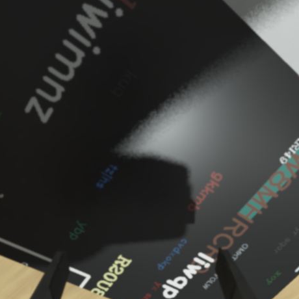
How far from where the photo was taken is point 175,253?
0.12m

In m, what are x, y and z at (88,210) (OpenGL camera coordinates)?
(-0.031, -0.031, -0.108)

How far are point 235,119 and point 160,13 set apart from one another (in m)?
0.06

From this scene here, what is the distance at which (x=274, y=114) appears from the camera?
0.342ft

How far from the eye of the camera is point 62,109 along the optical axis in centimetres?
9.1

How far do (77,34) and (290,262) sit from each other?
6.73 inches

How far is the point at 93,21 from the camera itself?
83 millimetres

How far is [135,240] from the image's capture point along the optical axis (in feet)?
0.39

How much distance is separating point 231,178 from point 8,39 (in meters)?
0.11

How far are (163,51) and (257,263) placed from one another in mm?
132

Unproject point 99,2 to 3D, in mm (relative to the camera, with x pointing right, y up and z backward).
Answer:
(-19, 54, -81)

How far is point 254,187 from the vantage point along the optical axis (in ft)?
0.38

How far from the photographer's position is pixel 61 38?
83mm

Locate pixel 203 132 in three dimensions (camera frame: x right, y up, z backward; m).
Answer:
(0.025, 0.008, -0.103)

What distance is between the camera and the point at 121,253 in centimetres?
11.9

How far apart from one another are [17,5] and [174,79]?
0.06m

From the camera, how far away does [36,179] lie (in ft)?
0.33
